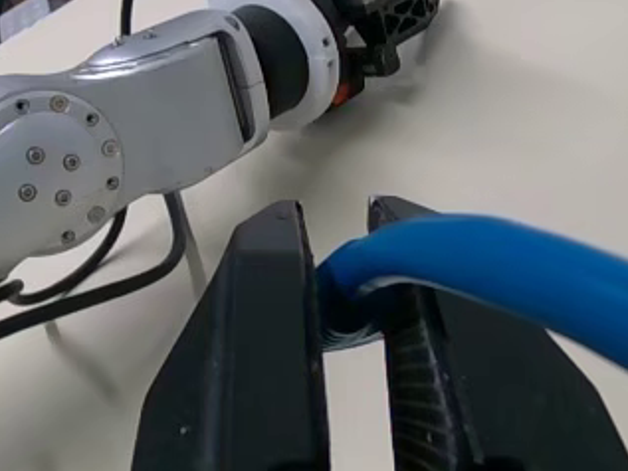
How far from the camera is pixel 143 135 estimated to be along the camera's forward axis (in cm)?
25.6

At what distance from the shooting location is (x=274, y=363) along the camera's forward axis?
0.067 meters

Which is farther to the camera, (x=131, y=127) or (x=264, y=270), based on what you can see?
(x=131, y=127)

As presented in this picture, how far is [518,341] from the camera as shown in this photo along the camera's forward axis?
2.87 inches

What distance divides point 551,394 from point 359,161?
26.0cm

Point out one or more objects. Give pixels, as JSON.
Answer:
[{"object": "blue cable", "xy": [585, 305]}]

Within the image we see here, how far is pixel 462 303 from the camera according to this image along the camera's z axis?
76 mm

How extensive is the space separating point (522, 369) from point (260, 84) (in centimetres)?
22.4

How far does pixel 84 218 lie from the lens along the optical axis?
25.2cm

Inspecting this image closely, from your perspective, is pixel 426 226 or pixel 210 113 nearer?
pixel 426 226

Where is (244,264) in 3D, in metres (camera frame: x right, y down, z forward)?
(-0.007, 0.003, 0.078)

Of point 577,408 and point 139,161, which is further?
point 139,161

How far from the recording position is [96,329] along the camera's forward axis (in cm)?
31.4

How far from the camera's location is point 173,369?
0.071m

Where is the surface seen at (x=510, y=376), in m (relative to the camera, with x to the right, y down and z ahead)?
(0.017, 0.012, 0.069)

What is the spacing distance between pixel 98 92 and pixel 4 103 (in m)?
0.029

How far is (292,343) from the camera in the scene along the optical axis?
2.75 inches

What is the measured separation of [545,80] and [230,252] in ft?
0.850
